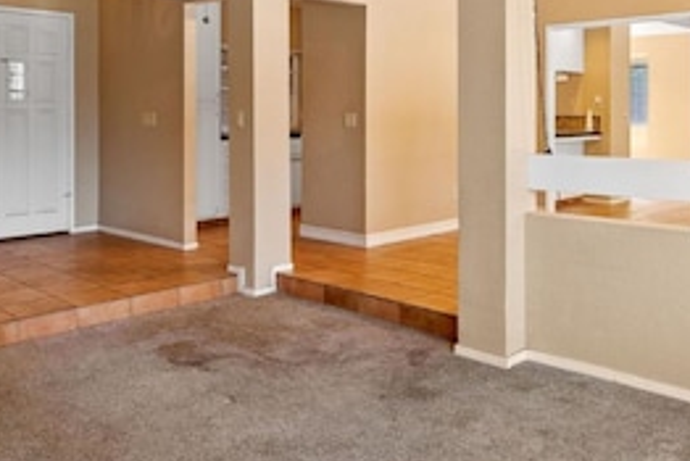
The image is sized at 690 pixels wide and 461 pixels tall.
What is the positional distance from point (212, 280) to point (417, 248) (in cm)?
179

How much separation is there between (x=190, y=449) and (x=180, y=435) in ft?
0.44

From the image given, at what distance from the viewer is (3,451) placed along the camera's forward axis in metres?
3.19

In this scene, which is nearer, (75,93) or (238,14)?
(238,14)

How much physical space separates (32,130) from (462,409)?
16.6ft

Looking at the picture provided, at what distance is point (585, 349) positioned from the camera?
3.82 m

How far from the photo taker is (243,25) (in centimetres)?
522

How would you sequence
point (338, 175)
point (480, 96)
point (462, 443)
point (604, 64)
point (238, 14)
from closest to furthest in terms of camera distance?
point (462, 443)
point (480, 96)
point (238, 14)
point (338, 175)
point (604, 64)

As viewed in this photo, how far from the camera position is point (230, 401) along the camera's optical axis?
3.63 metres

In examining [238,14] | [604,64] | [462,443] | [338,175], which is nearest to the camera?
[462,443]

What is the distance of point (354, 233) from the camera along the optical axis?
661 cm

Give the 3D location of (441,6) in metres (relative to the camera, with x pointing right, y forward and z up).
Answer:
(0.89, 6.94, 2.08)

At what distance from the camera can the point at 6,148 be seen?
681 centimetres

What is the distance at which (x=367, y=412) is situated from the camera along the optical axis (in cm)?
348

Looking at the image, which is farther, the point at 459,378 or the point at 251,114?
the point at 251,114

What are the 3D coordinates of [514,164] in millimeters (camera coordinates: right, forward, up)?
(852, 3839, 340)

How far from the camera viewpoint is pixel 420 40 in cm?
679

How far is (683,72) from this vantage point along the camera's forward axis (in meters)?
11.3

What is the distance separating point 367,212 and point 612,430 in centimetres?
352

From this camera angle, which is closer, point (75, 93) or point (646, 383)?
point (646, 383)

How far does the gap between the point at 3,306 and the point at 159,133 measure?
2185 millimetres

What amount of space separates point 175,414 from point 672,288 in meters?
2.23

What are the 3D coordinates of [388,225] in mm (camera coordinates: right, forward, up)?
(379, 6683, 74)
